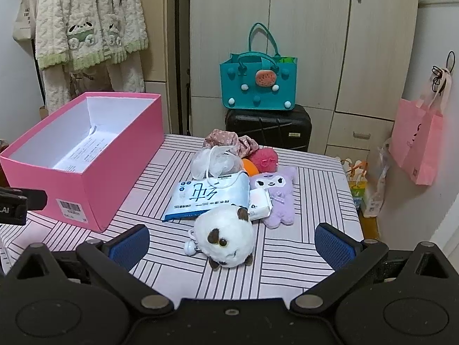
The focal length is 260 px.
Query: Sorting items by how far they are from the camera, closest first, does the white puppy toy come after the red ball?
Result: no
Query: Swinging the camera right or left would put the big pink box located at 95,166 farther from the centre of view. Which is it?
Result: right
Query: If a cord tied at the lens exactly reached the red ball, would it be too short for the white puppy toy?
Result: no
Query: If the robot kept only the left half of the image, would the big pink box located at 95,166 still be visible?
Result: yes
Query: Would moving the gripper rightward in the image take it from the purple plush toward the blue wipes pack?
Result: no
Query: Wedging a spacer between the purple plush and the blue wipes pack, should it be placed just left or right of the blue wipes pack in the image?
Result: right
